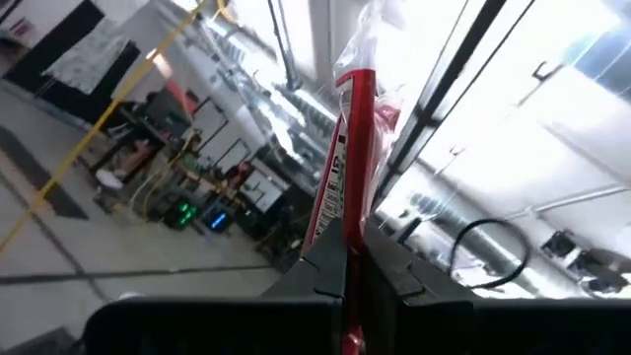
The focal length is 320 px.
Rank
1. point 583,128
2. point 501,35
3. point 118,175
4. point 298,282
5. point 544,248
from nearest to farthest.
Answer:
1. point 298,282
2. point 501,35
3. point 583,128
4. point 544,248
5. point 118,175

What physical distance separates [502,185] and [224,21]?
4.016 m

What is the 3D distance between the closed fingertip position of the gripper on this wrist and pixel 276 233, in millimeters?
5150

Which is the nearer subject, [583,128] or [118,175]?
[583,128]

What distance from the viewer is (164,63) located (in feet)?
14.778

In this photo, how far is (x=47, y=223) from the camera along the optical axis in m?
2.424

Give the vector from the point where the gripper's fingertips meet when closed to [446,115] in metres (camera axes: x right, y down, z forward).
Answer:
(0.669, -0.364, 1.582)

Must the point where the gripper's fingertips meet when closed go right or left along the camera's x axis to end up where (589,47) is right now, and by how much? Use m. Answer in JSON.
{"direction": "right", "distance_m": 1.106}

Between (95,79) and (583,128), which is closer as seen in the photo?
(583,128)

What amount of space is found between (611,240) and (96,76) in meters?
6.317

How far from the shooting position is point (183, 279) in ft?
11.094

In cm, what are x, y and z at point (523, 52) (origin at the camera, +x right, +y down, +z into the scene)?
(124.7, -77.9, 192.4)

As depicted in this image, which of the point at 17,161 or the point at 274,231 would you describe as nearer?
the point at 17,161

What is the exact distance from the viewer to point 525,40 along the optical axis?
1723 millimetres

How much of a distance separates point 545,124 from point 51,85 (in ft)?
18.543

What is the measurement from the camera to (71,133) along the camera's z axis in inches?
177.34

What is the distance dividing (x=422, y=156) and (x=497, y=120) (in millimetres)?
1200

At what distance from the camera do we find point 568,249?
323.9cm

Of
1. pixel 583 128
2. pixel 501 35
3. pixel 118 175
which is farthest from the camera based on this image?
pixel 118 175

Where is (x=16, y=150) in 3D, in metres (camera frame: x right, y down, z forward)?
(-2.815, -0.283, 2.949)

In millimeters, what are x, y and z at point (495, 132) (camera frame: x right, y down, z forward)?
(1470, -399, 2633)

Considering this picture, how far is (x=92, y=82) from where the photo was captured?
442.6 centimetres

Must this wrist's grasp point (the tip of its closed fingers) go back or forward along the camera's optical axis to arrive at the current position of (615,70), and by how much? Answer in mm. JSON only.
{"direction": "forward", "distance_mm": 1193}

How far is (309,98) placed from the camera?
4.394 metres

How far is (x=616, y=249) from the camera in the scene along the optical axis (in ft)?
9.612

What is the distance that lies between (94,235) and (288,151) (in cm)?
297.0

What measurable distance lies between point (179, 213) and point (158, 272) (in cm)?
158.1
